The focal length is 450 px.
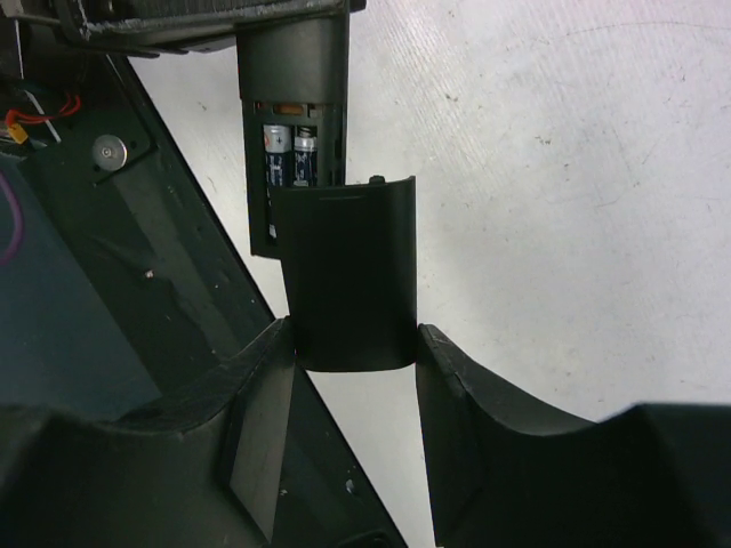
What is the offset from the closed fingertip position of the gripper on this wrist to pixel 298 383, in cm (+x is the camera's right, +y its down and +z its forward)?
(-5.6, 8.3, 26.4)

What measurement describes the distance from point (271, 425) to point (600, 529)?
0.080 m

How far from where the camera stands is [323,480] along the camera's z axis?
433mm

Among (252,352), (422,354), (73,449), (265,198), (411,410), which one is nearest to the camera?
(73,449)

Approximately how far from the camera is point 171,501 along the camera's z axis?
0.058 m

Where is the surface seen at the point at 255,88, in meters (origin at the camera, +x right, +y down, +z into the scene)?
(-0.037, -0.064, 0.155)

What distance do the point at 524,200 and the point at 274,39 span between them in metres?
0.267

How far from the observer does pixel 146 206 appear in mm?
388

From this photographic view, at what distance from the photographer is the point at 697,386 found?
38.1cm

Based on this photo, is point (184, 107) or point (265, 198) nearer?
point (265, 198)

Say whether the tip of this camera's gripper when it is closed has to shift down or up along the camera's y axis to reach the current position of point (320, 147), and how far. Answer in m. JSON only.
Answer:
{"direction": "up", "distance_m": 0.062}

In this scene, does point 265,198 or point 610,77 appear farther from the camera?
point 610,77

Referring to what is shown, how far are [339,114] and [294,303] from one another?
67mm

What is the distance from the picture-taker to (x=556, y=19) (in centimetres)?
33.0

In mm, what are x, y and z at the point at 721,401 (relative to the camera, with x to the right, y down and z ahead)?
(308, 111, 382)

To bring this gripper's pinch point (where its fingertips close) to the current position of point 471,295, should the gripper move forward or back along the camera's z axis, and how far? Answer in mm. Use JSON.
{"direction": "forward", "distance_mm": 232}

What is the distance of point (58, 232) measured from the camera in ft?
1.311

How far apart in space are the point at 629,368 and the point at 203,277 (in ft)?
1.242

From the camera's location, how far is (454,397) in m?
0.087

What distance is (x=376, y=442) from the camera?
16.49 inches

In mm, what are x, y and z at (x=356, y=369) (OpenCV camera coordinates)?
(-2, 31, 144)

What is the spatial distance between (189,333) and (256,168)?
28.7cm

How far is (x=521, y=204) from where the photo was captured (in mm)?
361

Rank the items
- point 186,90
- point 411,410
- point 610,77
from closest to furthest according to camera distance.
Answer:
point 610,77, point 186,90, point 411,410

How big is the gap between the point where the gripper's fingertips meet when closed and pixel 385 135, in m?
0.246

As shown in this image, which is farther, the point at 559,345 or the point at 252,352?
the point at 559,345

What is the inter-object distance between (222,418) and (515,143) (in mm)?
338
